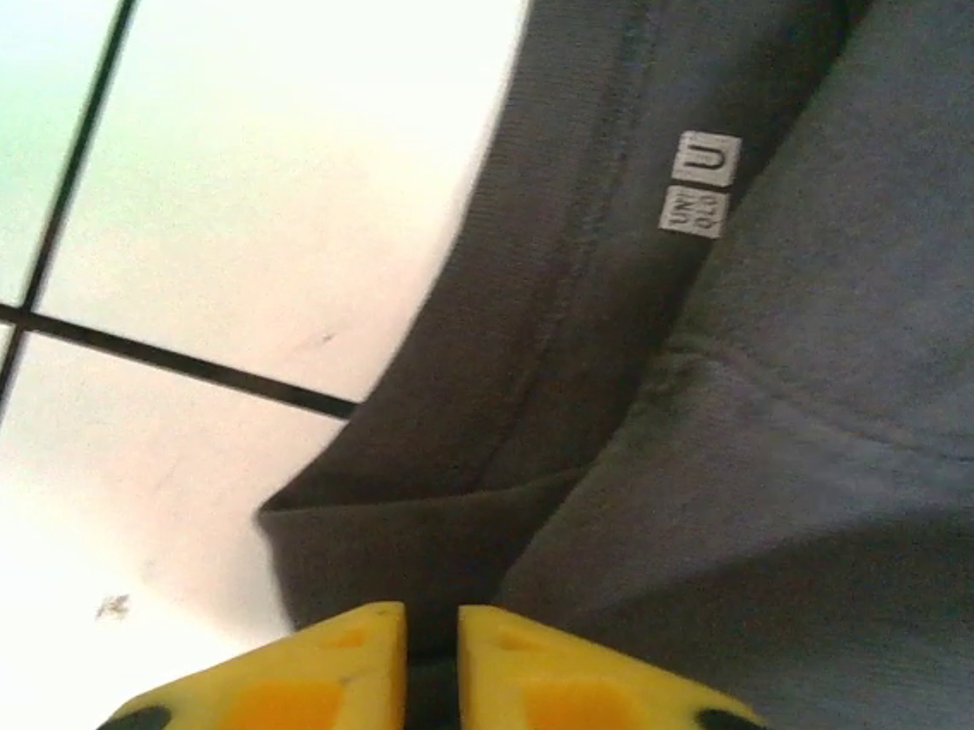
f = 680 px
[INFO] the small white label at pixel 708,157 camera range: 12.5 centimetres
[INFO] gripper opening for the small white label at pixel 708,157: 1.1 centimetres
